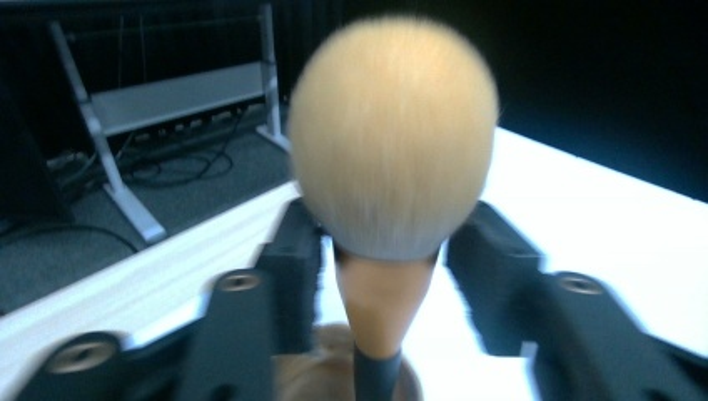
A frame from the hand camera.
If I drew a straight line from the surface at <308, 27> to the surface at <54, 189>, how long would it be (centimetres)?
140.2 centimetres

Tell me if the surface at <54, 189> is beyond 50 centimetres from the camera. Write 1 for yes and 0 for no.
1

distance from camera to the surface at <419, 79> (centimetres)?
Estimated at 6.8 centimetres.

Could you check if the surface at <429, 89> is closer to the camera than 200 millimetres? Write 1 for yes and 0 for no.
1

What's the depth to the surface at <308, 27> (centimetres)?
Somewhere near 194.5 centimetres.

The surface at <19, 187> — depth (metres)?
The camera is 1.102 metres from the surface at <19, 187>.

